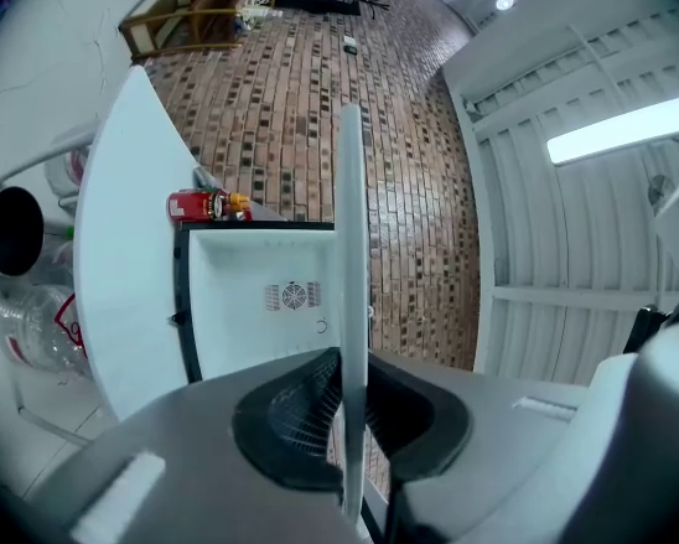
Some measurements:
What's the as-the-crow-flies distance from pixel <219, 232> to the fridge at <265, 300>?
About 29.2 centimeters apart.
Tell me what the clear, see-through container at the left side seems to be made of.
Clear plastic
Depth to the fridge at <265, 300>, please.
The camera is 60.6 centimeters from the fridge at <265, 300>.
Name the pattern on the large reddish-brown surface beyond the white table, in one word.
Brick
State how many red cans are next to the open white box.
There is one red can next to the open white box.
